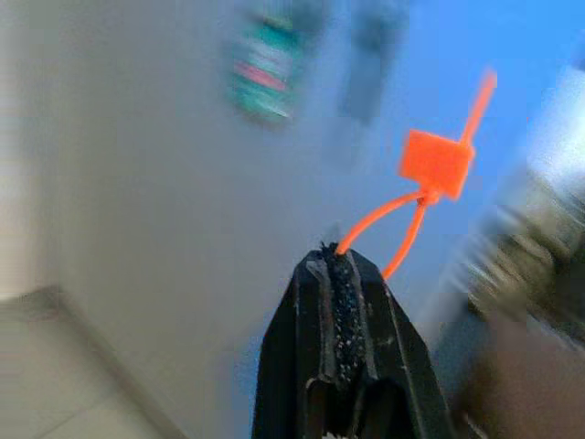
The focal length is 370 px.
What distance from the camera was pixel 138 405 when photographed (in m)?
0.812

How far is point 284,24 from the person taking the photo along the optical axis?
369mm

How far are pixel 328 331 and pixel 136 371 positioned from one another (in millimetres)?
858

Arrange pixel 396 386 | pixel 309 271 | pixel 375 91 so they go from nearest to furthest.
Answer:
pixel 396 386 < pixel 309 271 < pixel 375 91

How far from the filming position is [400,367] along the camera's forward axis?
0.070 metres

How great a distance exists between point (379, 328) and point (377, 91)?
0.292 m

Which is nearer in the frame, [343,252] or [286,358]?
[286,358]

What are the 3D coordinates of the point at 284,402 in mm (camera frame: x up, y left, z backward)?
(-33, 1, -65)

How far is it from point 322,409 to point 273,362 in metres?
0.012

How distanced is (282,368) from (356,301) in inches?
0.87

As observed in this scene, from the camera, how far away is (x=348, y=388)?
0.223 ft

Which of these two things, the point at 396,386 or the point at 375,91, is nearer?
the point at 396,386

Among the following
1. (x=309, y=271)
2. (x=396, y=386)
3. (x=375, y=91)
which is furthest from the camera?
(x=375, y=91)

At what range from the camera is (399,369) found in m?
0.069

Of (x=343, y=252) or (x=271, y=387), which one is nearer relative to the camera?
(x=271, y=387)

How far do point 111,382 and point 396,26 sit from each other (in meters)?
0.926

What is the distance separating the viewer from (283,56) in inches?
14.89

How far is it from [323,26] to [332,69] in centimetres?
4.0

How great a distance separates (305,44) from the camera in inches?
14.26

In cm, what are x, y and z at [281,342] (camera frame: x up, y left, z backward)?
(-2.6, 0.2, -7.6)

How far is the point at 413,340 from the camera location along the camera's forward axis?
0.253 feet

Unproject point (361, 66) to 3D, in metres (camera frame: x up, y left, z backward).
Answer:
(0.135, -0.062, -0.335)

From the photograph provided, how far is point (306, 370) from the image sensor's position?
0.068m
